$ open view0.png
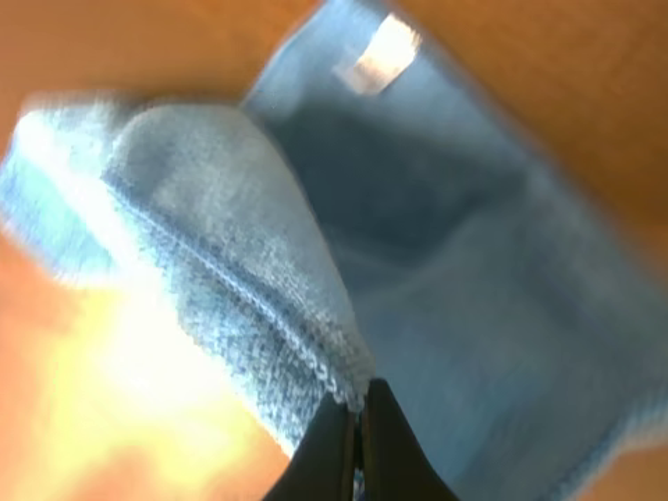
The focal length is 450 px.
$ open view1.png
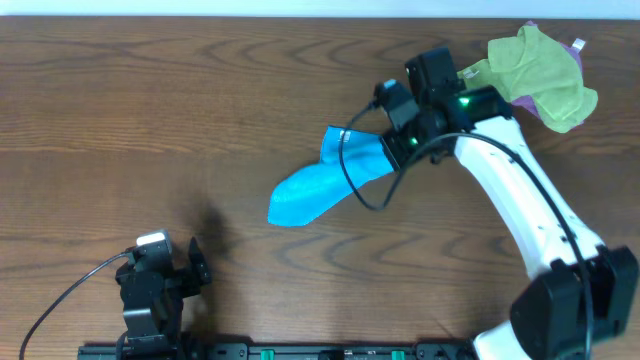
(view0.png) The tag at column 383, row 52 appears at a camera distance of 23.0 cm.
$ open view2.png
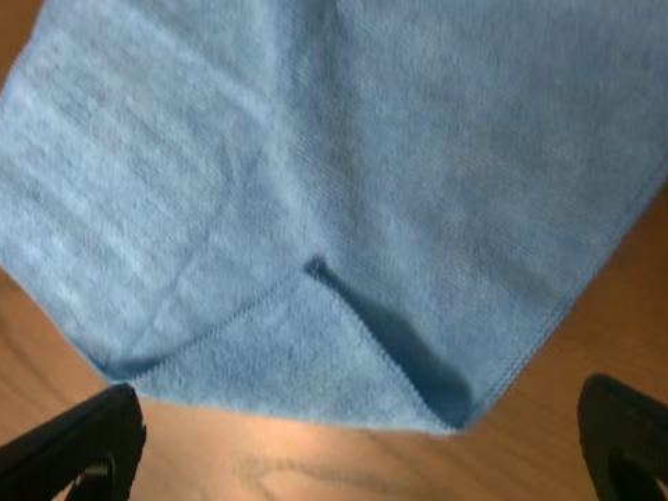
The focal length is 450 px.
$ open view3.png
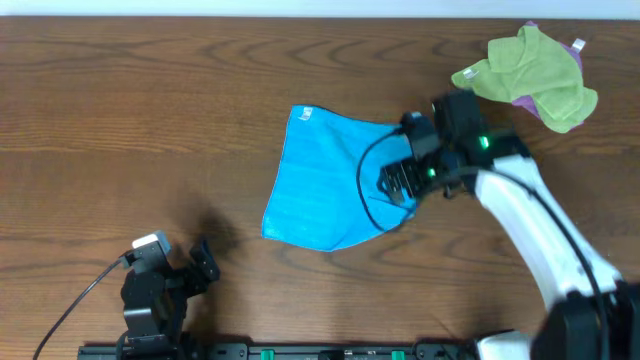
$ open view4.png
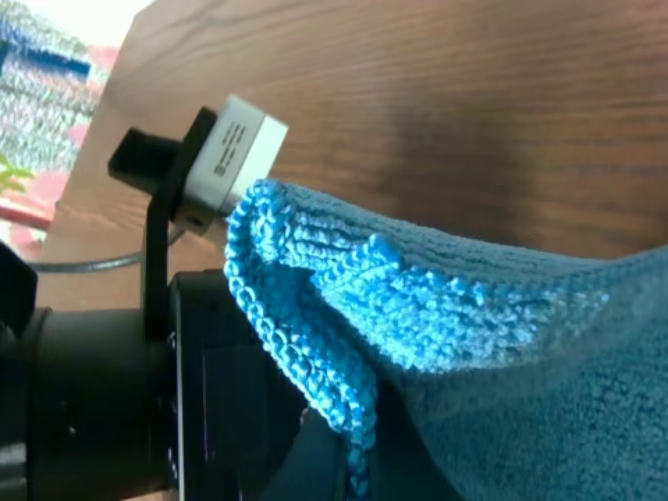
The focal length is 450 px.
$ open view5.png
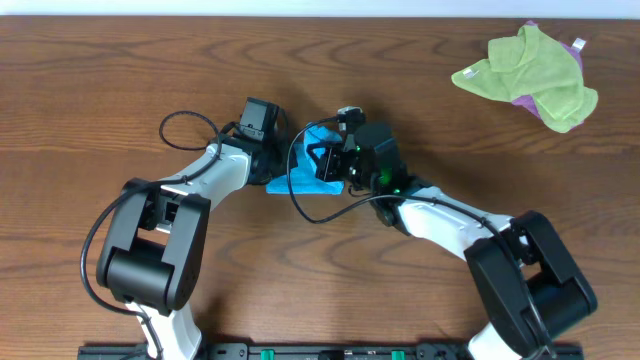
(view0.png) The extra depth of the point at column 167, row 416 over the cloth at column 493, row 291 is 4.0 cm.
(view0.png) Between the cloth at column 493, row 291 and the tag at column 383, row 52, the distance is 13.7 cm.
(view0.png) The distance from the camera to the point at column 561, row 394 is 23.4 cm.
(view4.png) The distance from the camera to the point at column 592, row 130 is 17.1 cm.
